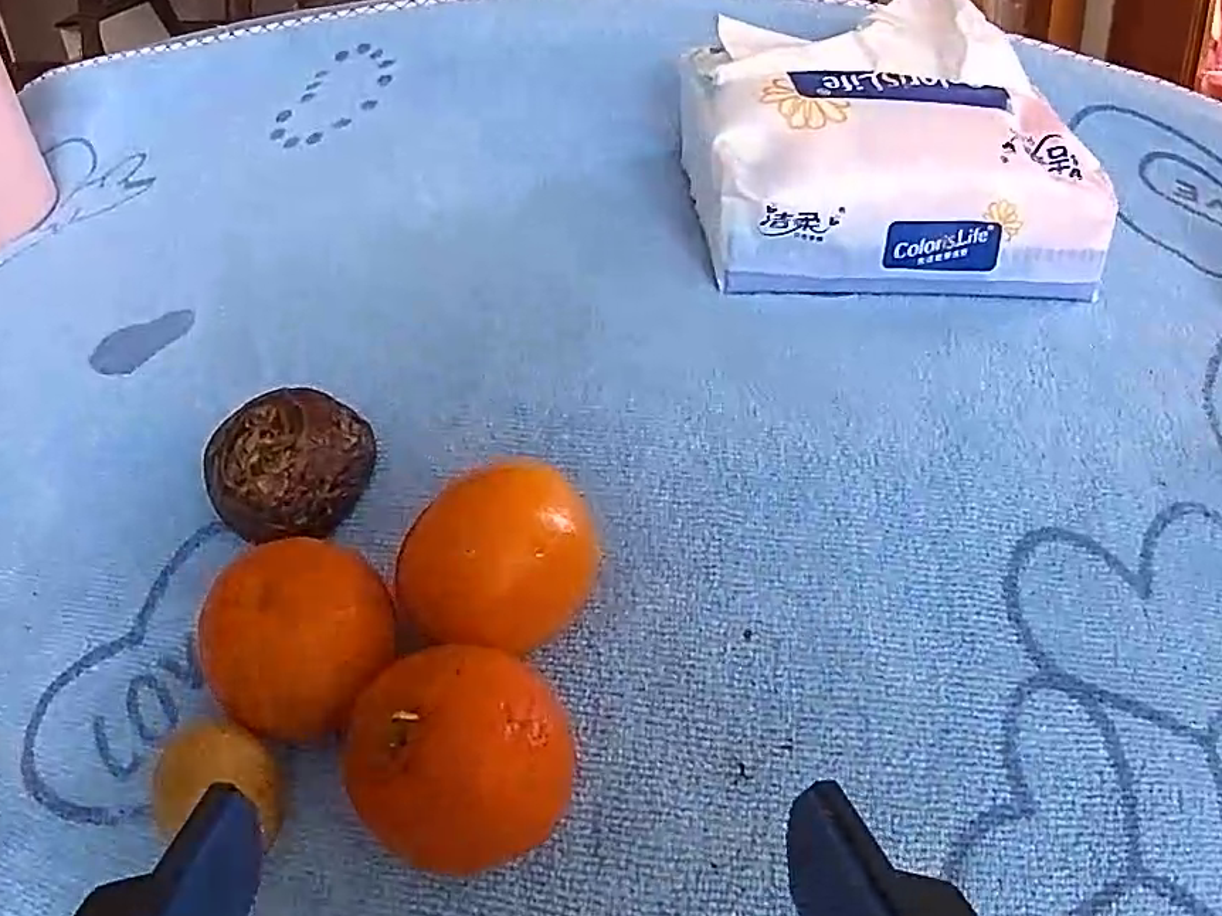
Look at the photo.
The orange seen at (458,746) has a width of 3.7 centimetres.
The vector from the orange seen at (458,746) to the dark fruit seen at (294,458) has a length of 8.3 centimetres.
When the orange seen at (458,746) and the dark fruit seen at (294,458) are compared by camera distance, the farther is the dark fruit.
